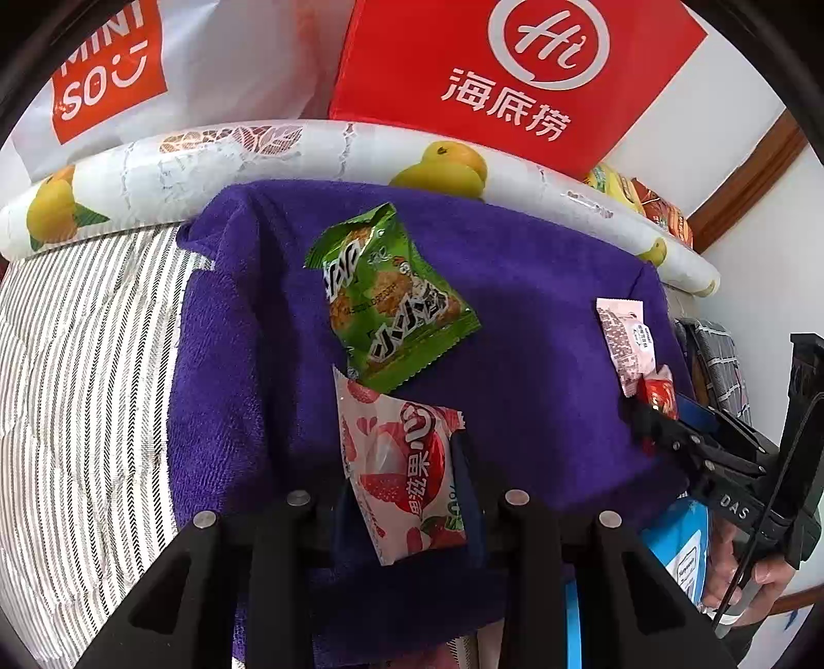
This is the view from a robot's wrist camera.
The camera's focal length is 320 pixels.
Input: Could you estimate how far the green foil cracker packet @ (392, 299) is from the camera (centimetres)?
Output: Roughly 11.9 cm
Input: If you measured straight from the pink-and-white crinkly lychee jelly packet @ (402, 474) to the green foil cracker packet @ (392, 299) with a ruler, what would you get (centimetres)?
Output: Roughly 6.5 cm
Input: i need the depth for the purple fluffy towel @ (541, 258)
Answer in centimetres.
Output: Roughly 20.4 cm
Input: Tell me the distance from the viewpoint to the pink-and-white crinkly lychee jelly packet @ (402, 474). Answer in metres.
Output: Roughly 0.106 m
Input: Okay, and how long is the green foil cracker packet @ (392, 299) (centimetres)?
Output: Roughly 7.7 cm
